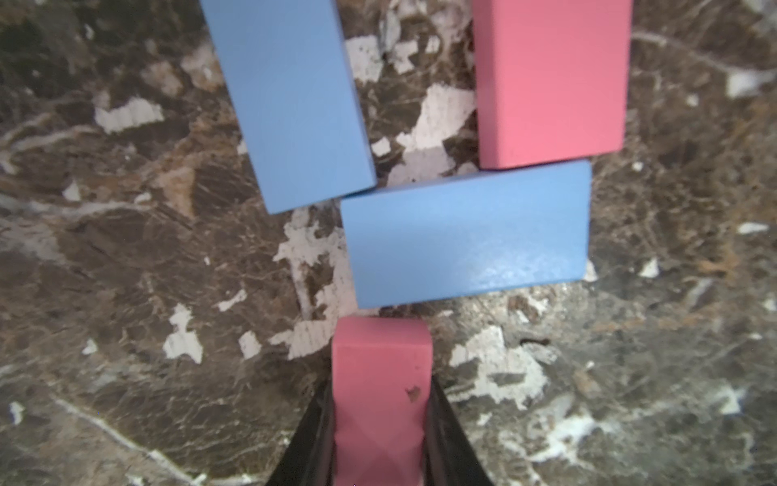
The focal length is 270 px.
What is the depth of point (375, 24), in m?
0.070
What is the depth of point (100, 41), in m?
0.074
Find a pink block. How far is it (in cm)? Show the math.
Pixel: (381, 350)
Endpoints: (334, 401), (427, 401)
Apparent size = 427 - 334 = 93 px
Real size ≈ 2.8 cm
Depth = focal length × real size / apparent size = 270 × 2.8 / 93 = 8.1 cm
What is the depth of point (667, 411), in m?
0.093
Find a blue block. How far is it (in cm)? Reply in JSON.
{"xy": [279, 41], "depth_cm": 5.8}
